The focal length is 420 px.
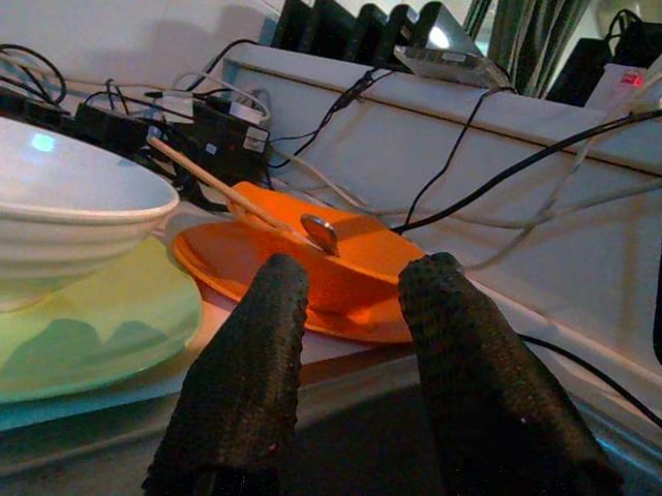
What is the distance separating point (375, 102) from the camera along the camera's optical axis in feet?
1.86

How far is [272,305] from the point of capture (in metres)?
0.08

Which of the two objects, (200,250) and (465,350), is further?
(200,250)

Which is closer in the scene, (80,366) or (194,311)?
(80,366)

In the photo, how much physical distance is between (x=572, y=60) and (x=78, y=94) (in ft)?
2.30

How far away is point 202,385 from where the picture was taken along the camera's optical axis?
62 mm

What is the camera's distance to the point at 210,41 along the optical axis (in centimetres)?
77.5

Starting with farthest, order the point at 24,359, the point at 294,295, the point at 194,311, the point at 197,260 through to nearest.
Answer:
the point at 197,260 → the point at 194,311 → the point at 24,359 → the point at 294,295

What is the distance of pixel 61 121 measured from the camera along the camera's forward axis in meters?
0.49

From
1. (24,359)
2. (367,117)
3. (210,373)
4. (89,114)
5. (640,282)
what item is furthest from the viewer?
(367,117)

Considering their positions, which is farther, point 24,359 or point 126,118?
point 126,118

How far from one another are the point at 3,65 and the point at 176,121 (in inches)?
9.56

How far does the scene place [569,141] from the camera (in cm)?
35.3

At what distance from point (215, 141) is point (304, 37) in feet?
0.85

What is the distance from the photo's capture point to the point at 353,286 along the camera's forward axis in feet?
0.96

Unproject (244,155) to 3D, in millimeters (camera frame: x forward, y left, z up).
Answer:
(655, 137, 137)

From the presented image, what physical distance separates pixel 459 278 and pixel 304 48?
0.73 meters

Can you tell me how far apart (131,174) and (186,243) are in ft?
0.28

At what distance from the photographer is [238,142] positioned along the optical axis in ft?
2.10

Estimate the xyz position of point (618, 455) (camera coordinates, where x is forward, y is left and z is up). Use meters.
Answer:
(0.300, -0.207, -0.154)

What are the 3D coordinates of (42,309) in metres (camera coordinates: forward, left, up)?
(0.186, 0.130, -0.030)

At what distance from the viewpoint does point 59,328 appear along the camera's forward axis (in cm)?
18.0

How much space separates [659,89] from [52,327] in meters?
0.49
